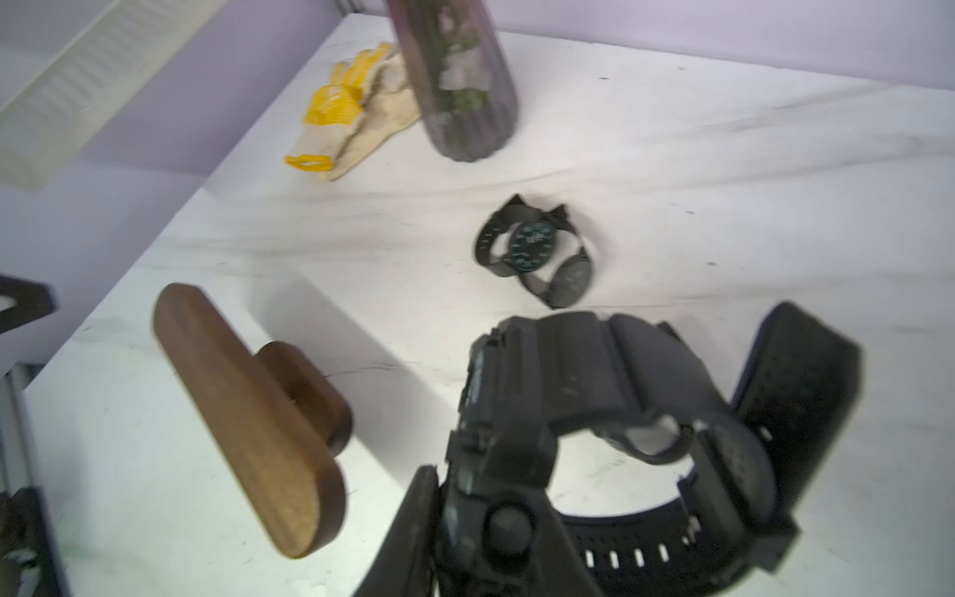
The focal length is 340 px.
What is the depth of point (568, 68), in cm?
36.7
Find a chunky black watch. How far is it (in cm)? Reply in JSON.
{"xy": [532, 245], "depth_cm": 25.4}
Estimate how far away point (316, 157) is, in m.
0.389
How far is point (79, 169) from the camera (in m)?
0.437
